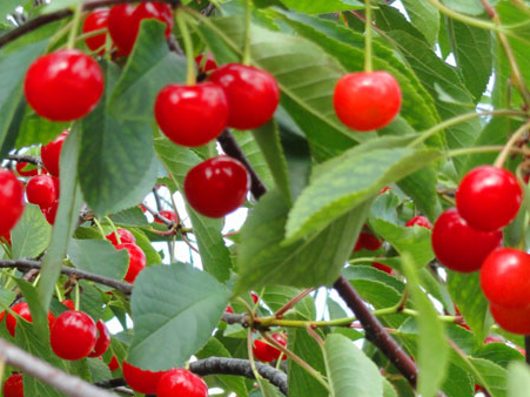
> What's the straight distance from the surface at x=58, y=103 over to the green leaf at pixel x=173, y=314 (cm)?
17.1
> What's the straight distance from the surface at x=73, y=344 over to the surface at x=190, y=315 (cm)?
7.6
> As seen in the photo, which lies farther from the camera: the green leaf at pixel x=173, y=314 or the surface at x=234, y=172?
green leaf at pixel x=173, y=314
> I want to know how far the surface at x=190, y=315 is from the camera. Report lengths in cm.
52.2
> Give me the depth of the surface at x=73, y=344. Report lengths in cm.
57.9
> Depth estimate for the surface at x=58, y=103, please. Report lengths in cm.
36.4
